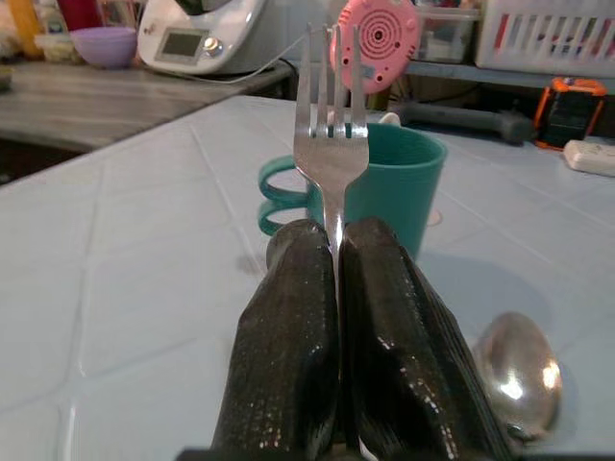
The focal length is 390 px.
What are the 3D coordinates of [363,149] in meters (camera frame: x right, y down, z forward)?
(0.019, -0.023, 0.125)

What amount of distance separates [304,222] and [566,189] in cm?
42.9

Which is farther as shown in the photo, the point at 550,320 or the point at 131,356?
the point at 550,320

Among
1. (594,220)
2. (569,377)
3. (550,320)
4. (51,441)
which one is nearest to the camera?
(51,441)

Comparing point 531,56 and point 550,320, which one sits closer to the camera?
point 550,320

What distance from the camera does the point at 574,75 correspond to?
0.562m

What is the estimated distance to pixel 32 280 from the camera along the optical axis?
0.247 meters

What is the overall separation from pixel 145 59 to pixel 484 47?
689 mm

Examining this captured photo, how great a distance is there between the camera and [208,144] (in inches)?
19.28

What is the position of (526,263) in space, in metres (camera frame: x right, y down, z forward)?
(0.167, 0.032, 0.288)

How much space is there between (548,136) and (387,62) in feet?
0.832

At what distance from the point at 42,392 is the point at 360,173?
17.8 centimetres

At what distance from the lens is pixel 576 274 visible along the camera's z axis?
0.279m

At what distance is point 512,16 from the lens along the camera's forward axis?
1.814ft

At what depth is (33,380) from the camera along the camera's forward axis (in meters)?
0.184

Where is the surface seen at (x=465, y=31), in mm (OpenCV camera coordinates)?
(256, -301, 607)

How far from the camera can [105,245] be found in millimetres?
285

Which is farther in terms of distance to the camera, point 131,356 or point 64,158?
point 64,158

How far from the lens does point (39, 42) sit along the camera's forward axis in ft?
3.066

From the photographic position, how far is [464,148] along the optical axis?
1.697ft

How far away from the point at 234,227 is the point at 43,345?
0.495 ft

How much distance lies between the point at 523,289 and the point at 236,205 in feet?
0.773

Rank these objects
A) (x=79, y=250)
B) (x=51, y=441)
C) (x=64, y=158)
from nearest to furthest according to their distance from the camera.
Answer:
(x=51, y=441)
(x=79, y=250)
(x=64, y=158)
